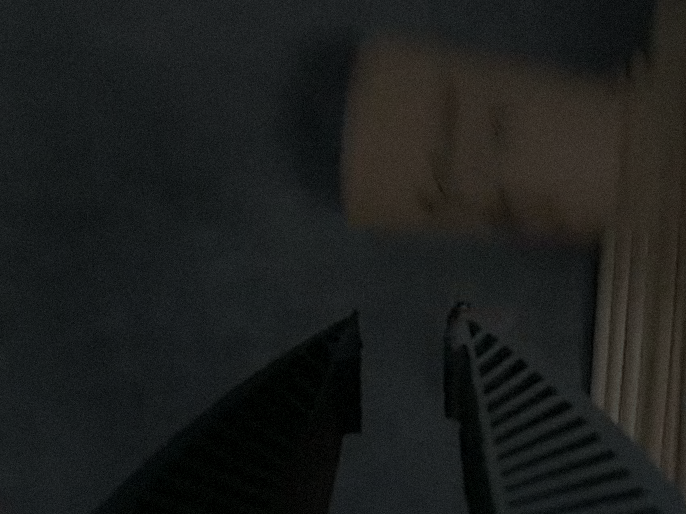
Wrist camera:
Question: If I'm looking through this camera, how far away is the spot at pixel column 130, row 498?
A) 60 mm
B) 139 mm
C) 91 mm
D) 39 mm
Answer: C)

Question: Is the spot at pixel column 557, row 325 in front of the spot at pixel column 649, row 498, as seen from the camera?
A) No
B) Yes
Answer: A)

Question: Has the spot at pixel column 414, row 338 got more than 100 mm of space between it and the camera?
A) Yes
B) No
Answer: A)

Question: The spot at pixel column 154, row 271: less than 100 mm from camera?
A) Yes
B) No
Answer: B)

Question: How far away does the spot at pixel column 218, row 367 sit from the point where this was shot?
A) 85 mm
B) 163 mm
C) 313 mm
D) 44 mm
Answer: C)

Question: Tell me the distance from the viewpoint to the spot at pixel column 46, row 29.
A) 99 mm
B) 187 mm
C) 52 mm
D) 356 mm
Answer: D)

